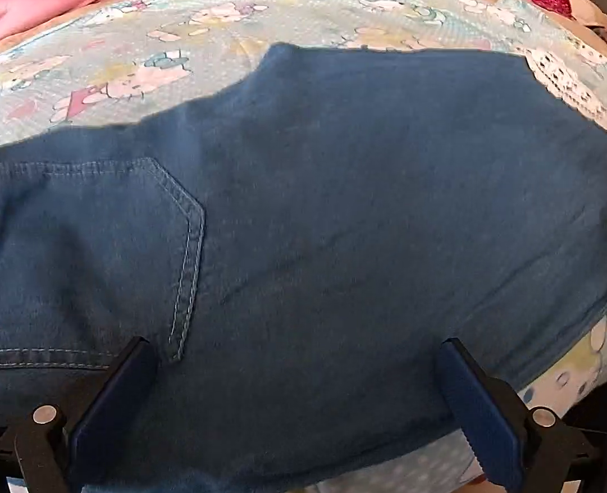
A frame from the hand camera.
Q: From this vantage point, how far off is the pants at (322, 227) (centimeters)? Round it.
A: ~13 cm.
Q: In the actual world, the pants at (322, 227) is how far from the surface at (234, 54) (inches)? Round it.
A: ~8 in.
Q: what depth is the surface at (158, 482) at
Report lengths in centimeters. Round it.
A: ~8 cm.
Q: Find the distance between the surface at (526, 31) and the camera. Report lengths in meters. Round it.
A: ~0.37 m.
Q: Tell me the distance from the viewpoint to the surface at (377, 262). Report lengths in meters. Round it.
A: ~0.12 m.
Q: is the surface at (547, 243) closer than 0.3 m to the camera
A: Yes.
